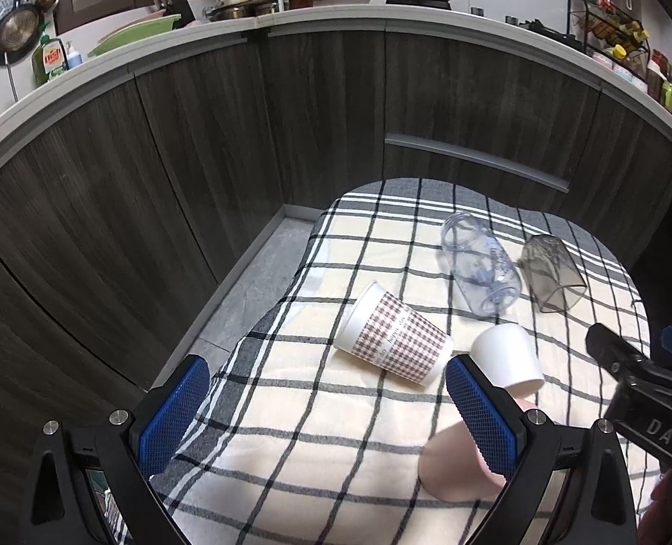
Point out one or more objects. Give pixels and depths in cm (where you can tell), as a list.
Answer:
- pink cup [459,465]: 13.4 cm
- clear plastic jar [482,265]
- smoky grey tumbler [552,272]: 27.2 cm
- houndstooth paper cup [394,335]: 22.6 cm
- grey tiled floor strip [247,286]: 96.9 cm
- spice rack [610,25]

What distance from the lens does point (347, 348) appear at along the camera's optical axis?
244 mm

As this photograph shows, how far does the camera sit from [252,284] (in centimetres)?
97.2

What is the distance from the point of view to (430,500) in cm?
17.6

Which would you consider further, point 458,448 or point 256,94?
point 256,94

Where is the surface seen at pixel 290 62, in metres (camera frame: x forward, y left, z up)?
(0.664, 0.128, 0.617)

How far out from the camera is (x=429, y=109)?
0.653 m

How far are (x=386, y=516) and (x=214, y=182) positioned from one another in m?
0.790

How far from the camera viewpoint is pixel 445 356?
0.721 feet

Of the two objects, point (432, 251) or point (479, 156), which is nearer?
point (432, 251)

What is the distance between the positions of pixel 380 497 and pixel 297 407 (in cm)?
11.3

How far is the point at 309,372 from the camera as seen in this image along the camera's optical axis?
0.264 metres

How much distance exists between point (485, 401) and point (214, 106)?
2.589 ft

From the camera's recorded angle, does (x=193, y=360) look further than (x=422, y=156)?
No

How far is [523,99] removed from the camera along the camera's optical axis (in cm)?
51.3

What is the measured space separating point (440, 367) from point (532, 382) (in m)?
0.088

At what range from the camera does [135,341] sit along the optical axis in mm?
550

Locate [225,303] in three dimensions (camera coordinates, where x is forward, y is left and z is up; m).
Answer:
(0.920, 0.376, -0.107)
